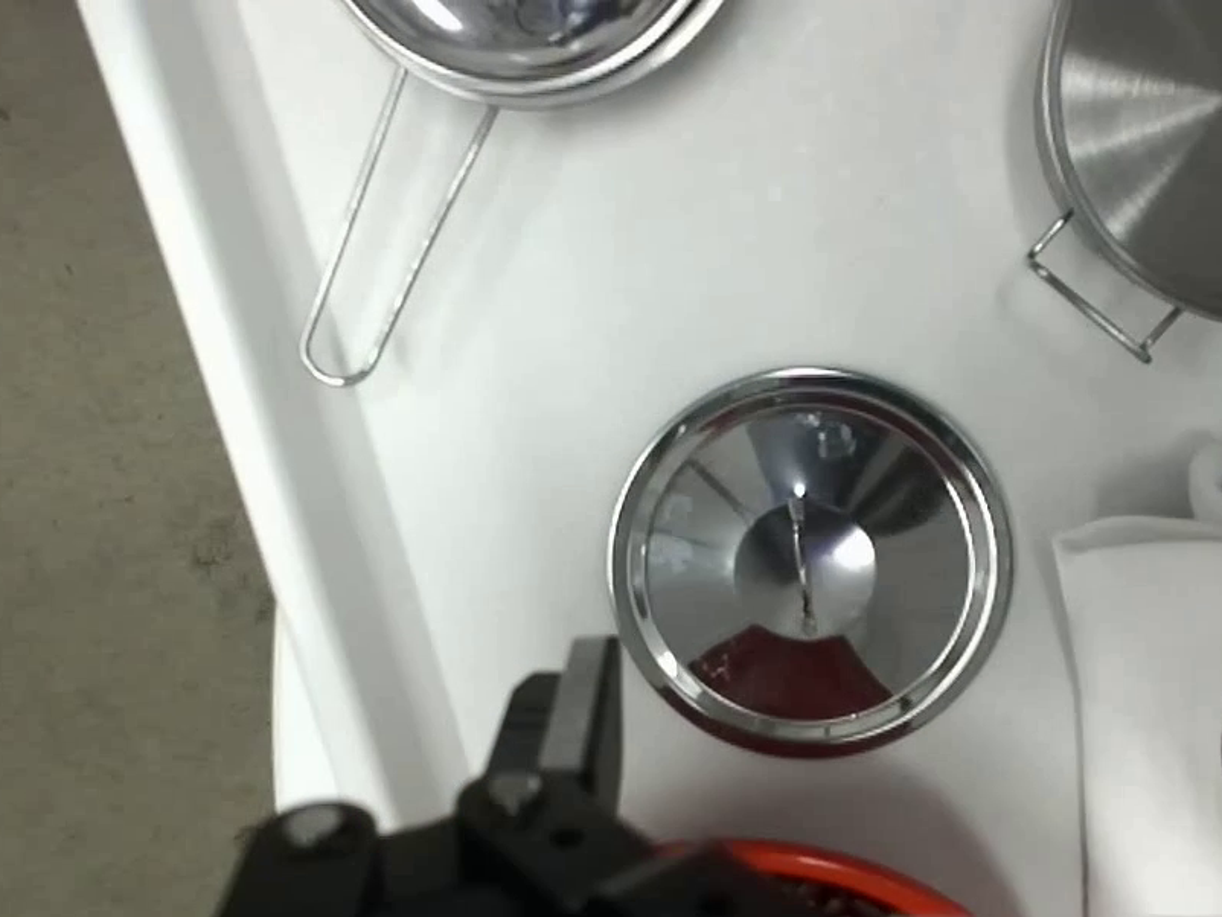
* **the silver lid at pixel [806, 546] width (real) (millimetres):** 98
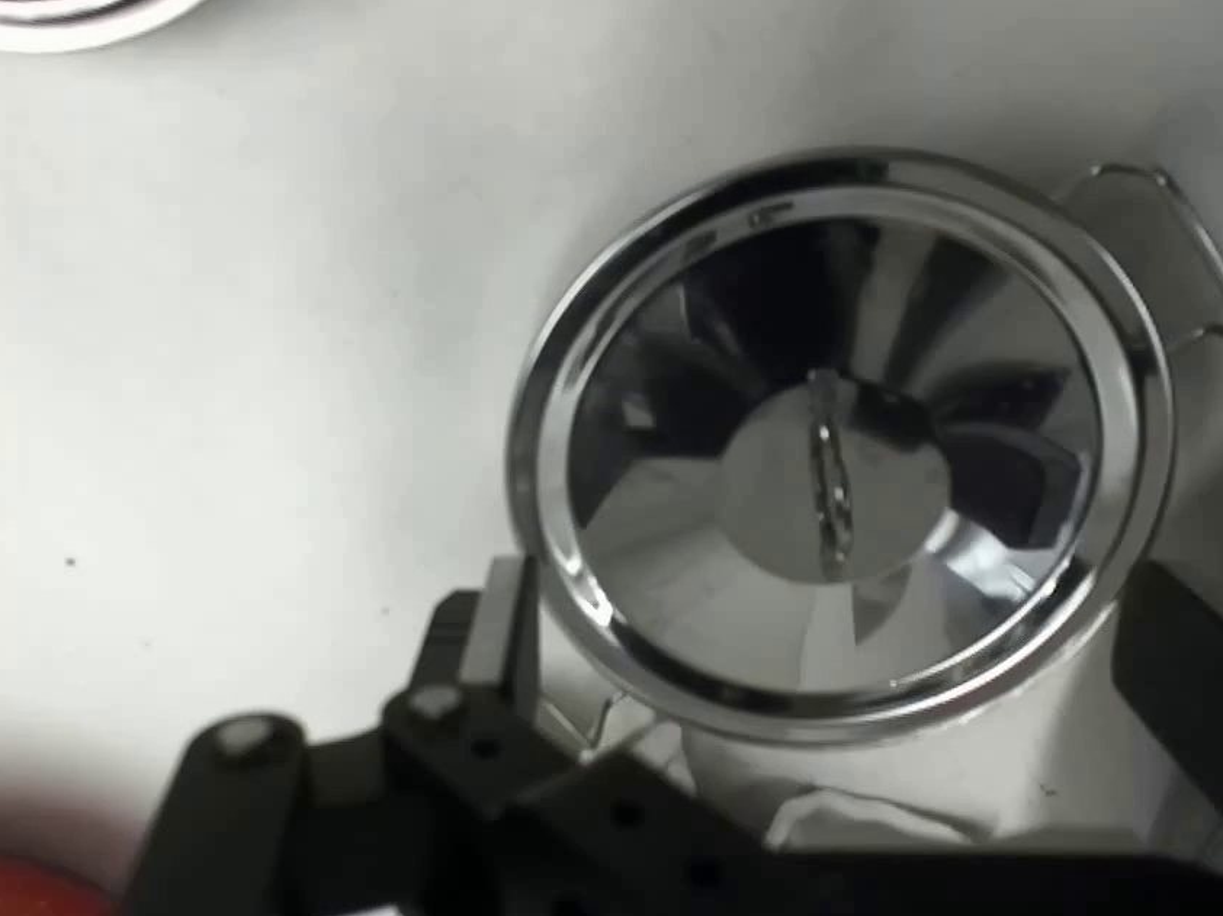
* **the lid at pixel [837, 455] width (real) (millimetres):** 103
